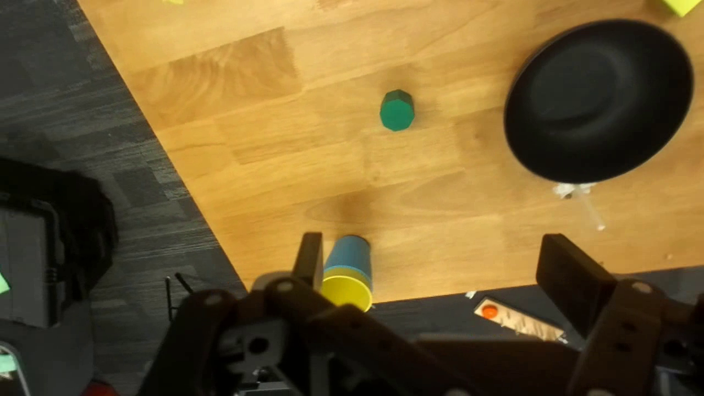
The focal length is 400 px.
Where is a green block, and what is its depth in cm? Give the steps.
Location: (396, 112)
Opposite edges: (397, 89), (397, 131)
Span in pixels = 131 - 89 = 42 px
Real span ≈ 4.8 cm
Distance from the camera = focal length * real span / span in pixels = 400 * 4.8 / 42 = 45.7 cm
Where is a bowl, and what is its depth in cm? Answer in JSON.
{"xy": [600, 105], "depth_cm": 46.3}
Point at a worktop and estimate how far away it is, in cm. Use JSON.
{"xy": [307, 165], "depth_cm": 56.3}
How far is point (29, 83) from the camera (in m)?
1.443
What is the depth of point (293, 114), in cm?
52.3
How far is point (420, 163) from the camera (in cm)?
53.7
